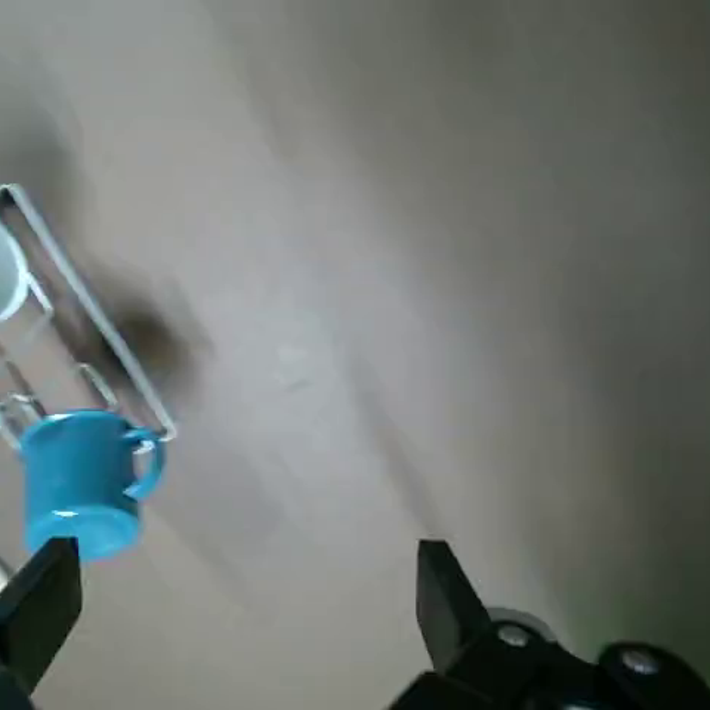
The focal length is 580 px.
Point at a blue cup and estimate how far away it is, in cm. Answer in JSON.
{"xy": [83, 487], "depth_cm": 32.2}
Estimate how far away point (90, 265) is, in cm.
43.6
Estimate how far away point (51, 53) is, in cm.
38.6
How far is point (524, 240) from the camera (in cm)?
40.8
